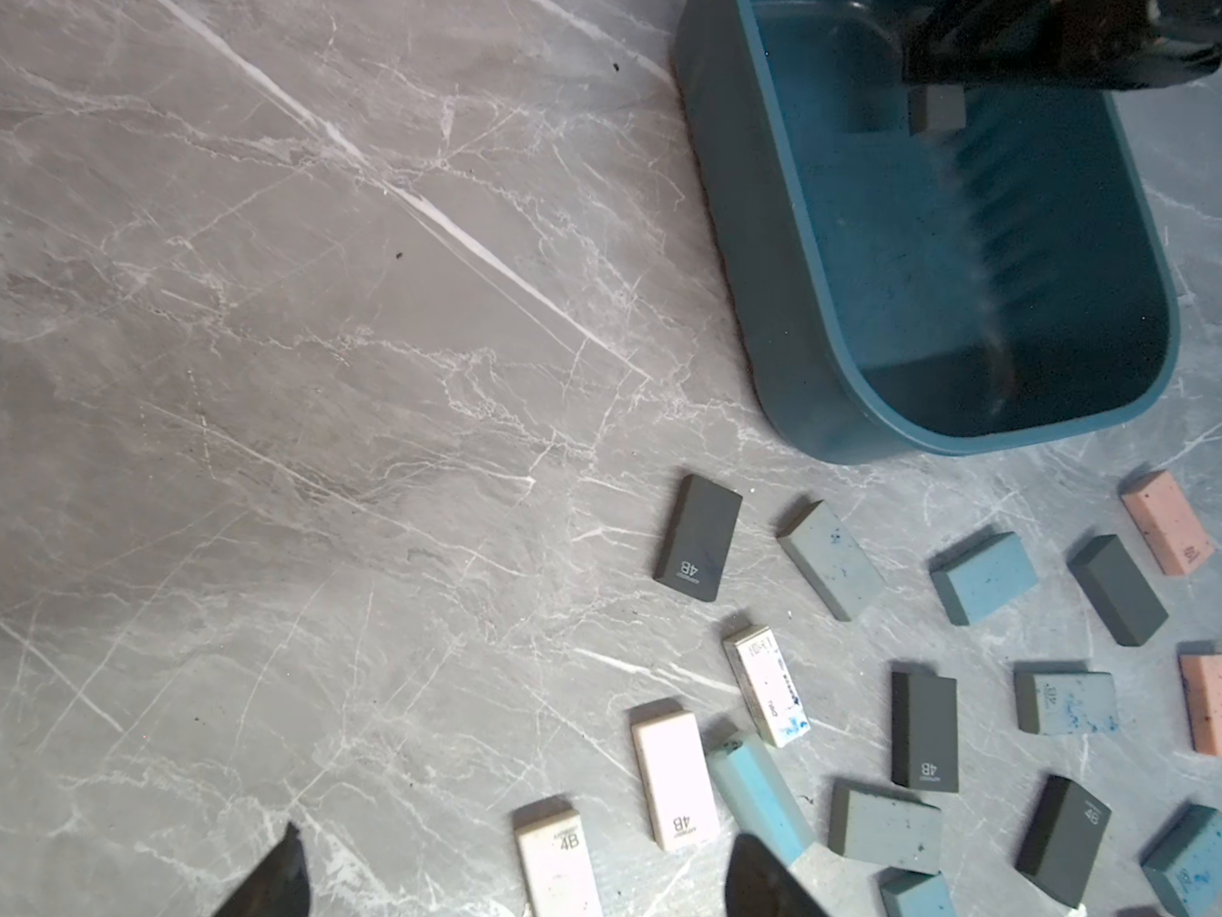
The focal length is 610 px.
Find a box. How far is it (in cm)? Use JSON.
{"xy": [784, 271], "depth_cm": 22.3}
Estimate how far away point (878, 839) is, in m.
0.25
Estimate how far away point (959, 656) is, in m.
0.28
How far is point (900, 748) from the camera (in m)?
0.26
